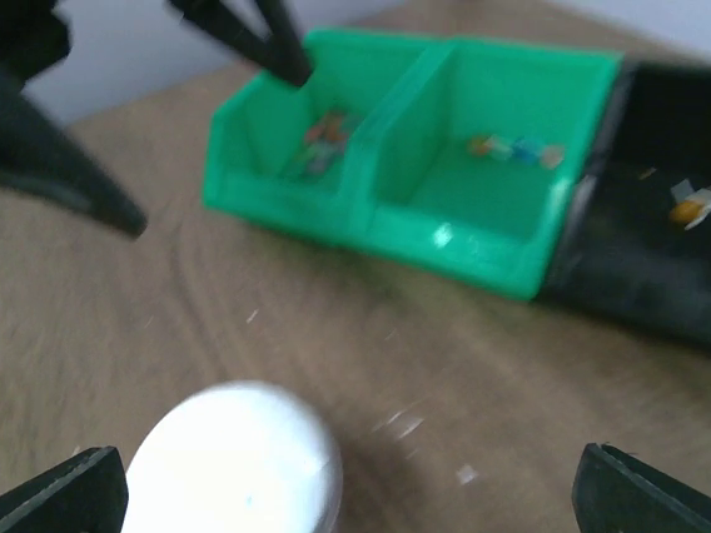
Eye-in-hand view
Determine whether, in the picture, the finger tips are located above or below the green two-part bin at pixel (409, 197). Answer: Below.
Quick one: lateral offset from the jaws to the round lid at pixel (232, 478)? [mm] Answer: Left 44 millimetres.
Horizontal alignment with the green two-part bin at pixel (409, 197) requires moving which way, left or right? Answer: Right.
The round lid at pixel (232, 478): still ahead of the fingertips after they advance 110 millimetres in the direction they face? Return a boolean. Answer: False
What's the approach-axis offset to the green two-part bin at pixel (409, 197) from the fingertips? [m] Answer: 0.296 metres.
